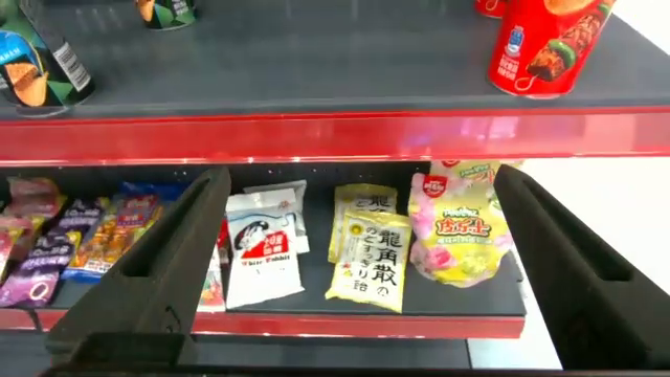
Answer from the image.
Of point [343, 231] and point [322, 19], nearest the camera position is point [322, 19].
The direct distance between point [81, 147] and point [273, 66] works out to 17.8 centimetres.
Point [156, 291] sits 7.2 centimetres from the camera.
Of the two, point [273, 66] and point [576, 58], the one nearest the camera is point [576, 58].
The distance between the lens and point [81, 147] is 28.6 centimetres.
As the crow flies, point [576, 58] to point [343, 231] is 48.7 centimetres.
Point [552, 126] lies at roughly 26.5 centimetres from the camera.
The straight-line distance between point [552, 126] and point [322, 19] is 27.0 centimetres.
